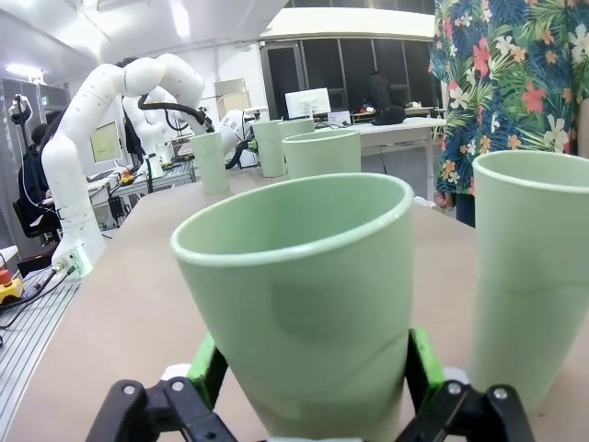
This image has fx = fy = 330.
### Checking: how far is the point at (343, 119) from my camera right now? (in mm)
~4916 millimetres.

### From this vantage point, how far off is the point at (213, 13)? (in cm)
~418.6 centimetres.

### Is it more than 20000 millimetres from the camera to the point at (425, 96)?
Nope.

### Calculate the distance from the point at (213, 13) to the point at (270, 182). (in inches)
~184.5 inches.

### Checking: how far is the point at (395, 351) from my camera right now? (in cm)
~9.6 centimetres.

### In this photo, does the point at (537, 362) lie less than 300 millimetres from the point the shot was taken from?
Yep.

